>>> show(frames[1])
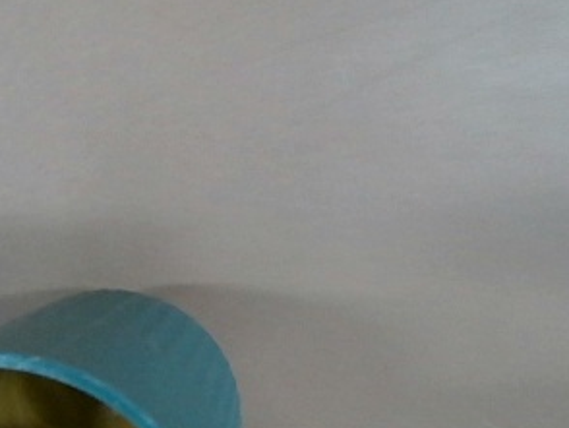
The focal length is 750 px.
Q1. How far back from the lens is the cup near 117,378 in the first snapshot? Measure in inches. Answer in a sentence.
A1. The depth is 5.3 in.

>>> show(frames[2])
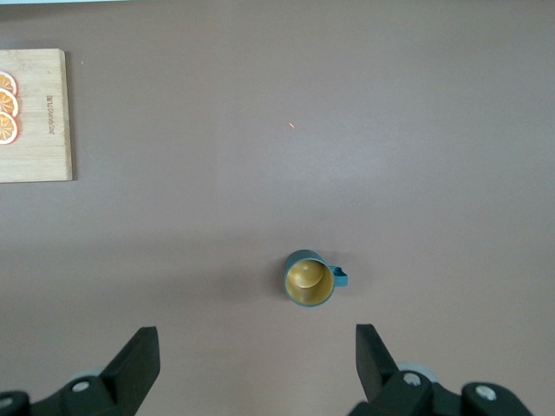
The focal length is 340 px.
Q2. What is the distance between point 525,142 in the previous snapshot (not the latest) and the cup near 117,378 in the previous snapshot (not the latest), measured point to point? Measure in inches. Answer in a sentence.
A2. That's roughly 6.7 in.

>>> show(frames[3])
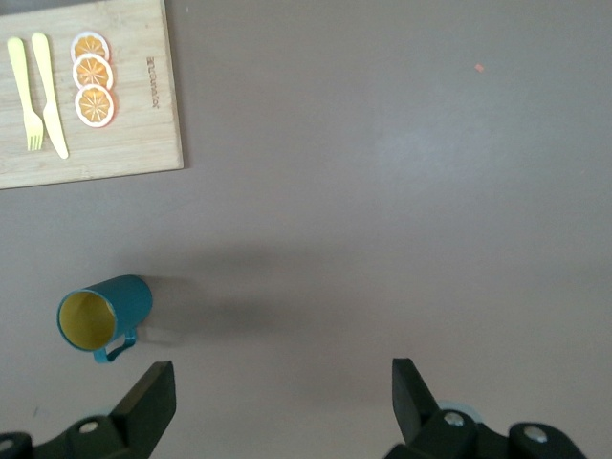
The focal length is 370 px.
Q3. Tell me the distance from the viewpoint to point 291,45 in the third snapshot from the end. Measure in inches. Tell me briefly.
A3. Approximately 9.7 in.

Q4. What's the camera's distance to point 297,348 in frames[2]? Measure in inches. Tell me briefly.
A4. 25.4 in, roughly.

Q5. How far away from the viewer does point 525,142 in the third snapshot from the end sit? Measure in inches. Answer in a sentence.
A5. Its depth is about 10.0 in.

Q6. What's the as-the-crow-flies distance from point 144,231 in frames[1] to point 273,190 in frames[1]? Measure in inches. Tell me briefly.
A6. Approximately 1.8 in.

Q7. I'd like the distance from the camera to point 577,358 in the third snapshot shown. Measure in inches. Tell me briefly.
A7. 19.9 in or so.

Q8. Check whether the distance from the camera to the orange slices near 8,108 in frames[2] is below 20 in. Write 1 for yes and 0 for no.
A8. 0

